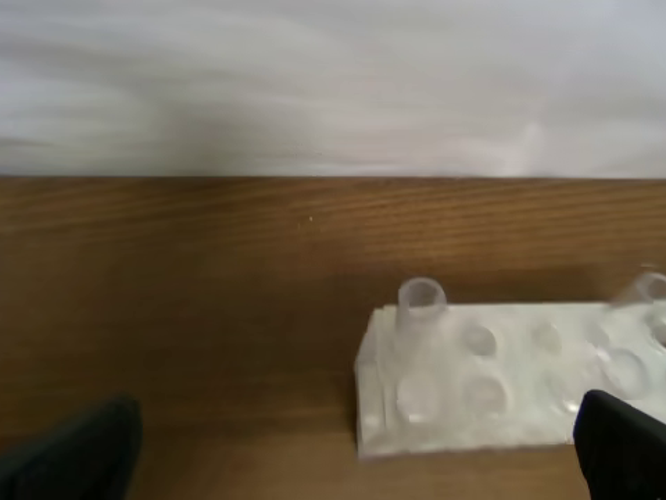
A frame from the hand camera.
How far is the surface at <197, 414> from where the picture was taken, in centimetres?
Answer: ~25.7 centimetres
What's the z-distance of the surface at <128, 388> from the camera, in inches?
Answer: ~10.3 inches
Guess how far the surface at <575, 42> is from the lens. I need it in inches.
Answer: ~9.7 inches
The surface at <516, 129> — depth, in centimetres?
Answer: ~30.7 centimetres
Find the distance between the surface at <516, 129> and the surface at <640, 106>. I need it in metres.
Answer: ~0.081 metres
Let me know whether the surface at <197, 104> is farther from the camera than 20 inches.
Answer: no
